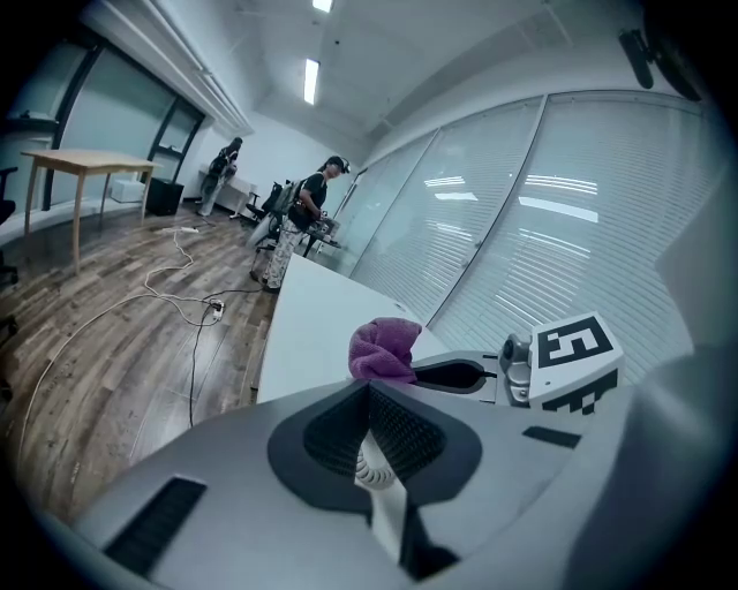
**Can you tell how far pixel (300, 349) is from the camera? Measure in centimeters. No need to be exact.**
23 cm.

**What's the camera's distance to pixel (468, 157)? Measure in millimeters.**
873 mm.

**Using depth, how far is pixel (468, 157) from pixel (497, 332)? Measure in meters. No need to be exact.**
1.11 m.

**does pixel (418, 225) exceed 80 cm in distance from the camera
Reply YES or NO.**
YES.

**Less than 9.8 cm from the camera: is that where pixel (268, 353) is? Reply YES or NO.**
NO.

